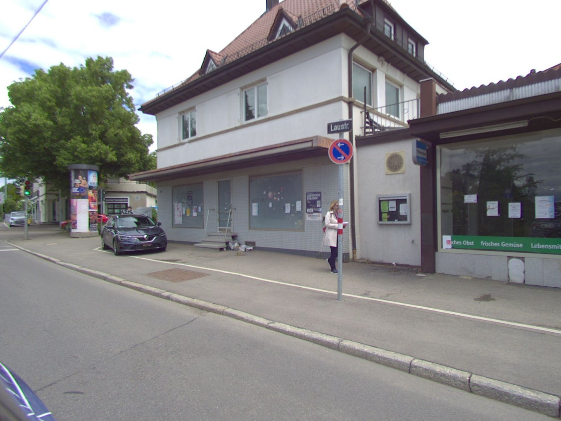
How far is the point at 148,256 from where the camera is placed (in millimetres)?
12620

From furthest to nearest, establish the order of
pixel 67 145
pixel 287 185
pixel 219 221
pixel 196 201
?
1. pixel 67 145
2. pixel 196 201
3. pixel 219 221
4. pixel 287 185

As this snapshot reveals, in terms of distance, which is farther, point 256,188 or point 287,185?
point 256,188

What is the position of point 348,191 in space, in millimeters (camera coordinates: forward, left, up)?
(9970, -1960, 524)

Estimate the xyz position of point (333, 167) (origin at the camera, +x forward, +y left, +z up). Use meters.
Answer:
(10.01, -1.52, 1.19)

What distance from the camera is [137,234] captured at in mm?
12842

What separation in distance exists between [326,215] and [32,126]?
18.8 metres

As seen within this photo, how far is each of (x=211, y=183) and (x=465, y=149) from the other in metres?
9.41

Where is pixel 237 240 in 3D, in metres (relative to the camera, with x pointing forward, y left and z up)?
(13.08, 1.57, -1.07)

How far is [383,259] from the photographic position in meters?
9.72

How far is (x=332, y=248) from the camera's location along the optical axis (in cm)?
847

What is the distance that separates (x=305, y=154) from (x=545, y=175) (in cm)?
1098

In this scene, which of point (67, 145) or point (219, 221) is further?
point (67, 145)

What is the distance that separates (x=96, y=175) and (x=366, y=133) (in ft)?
57.9

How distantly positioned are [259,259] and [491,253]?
19.8 feet

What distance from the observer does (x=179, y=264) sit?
1017cm

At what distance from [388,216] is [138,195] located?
33491 mm

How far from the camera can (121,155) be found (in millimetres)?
24131

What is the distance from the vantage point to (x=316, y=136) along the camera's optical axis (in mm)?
10486

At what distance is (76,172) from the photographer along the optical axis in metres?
20.8

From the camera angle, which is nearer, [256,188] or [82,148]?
[256,188]

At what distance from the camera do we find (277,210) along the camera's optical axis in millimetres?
11594

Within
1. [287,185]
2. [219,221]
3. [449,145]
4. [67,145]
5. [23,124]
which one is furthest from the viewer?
[67,145]
